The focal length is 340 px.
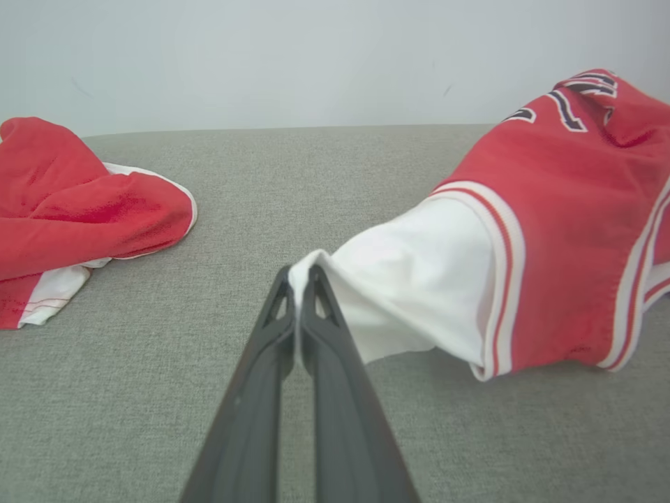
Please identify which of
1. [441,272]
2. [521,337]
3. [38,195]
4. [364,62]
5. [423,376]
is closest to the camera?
[441,272]

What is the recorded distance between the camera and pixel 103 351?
0.17 meters

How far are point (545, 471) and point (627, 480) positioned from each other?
3.6 cm

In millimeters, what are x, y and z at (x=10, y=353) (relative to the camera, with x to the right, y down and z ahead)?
(-180, 56, 161)

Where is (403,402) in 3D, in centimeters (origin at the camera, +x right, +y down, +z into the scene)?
(3.3, 7.3, 16.5)

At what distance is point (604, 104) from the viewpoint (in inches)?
8.23

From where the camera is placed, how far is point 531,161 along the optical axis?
0.18 m

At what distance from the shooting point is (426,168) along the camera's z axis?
32.2 cm

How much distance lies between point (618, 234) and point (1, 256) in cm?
30.8

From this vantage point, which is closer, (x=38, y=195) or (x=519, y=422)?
(x=519, y=422)

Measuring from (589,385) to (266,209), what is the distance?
0.22 meters

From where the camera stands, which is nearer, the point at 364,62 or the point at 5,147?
the point at 5,147

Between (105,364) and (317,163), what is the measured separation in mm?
238

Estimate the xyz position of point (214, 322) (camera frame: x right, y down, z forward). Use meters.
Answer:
(-0.068, 0.040, 0.184)

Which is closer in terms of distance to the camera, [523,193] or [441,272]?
[441,272]

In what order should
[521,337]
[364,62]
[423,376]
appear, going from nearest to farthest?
1. [521,337]
2. [423,376]
3. [364,62]

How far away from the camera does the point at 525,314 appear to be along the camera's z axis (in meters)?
0.15

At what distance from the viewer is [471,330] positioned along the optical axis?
0.432 feet

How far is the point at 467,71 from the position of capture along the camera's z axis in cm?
56.3

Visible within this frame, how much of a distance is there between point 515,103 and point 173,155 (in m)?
0.56

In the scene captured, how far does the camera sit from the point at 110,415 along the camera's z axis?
0.482ft

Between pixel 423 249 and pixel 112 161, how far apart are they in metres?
0.34

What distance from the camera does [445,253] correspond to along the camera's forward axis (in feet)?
0.42
